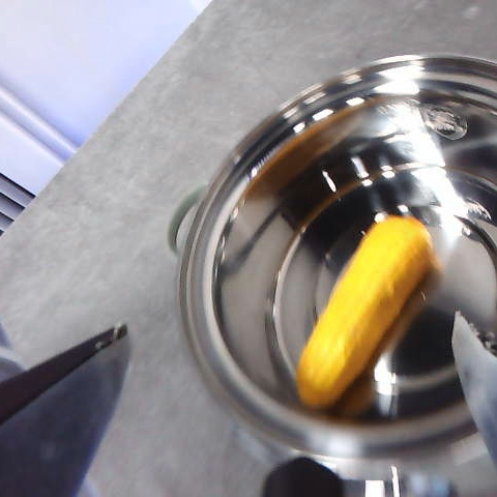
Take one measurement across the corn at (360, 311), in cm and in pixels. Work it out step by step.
True span ≈ 4.5 cm
Edges: (331, 293), (390, 330)
Span in pixels = √((390 - 331)² + (330 - 293)²) = 70 px
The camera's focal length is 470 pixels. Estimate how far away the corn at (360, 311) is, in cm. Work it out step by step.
Distance from the camera = focal length · true span / span in pixels = 470 · 4.5 / 70 = 30.2 cm
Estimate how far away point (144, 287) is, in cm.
50.0
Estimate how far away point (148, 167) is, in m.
0.599
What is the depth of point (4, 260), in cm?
63.9
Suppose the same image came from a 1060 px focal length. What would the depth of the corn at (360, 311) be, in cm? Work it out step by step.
Distance from the camera = focal length · true span / span in pixels = 1060 · 4.5 / 70 = 68.1 cm
